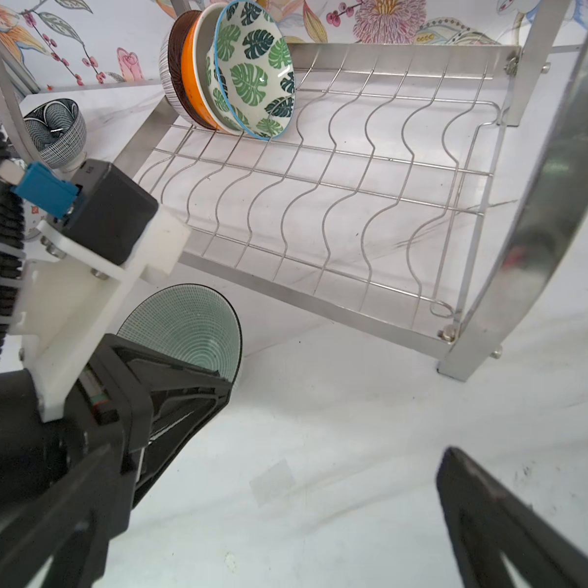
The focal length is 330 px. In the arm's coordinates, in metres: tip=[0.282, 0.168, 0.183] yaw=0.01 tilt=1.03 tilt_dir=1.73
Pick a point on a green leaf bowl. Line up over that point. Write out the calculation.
Green leaf bowl: pixel (254, 71)
Where the gripper would land: (329, 481)
Offset right in the picture ~ -0.044 m
Offset up in the picture ~ 0.395 m
Picture right, in the arm's axes = (cos(yaw), sin(yaw)) = (cos(0.01), sin(0.01)) = (1.000, 0.010)
Picture up, in the arm's axes = (-sin(yaw), cos(yaw)) = (-0.010, 1.000)
Move = offset right * picture right + offset up * picture up = -0.044 * (1.000, 0.010) + 0.395 * (-0.010, 1.000) = (-0.048, 0.395) m
Goal = tip + move = (0.282, 0.168) + (-0.048, 0.395) = (0.234, 0.563) m
Length of the move = sqrt((-0.048)**2 + 0.395**2) = 0.398 m
Lined up to begin with (within 0.02 m)? 0.398 >= 0.02, so no
